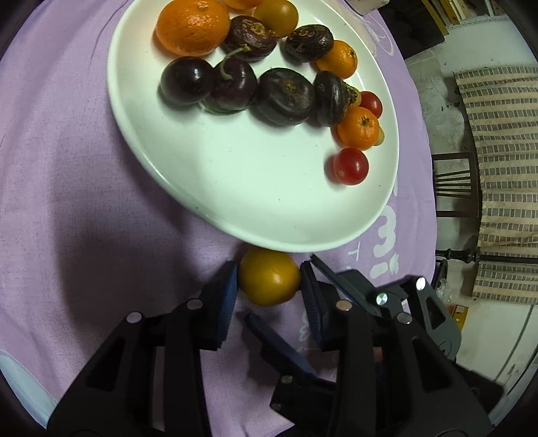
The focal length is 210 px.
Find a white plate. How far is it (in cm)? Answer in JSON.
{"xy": [256, 179], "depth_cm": 12.4}
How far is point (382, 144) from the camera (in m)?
0.182
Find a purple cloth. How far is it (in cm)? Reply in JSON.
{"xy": [98, 244], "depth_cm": 8.1}
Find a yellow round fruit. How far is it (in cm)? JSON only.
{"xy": [269, 276], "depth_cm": 10.8}
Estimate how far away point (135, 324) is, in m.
0.065
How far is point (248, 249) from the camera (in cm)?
13.0
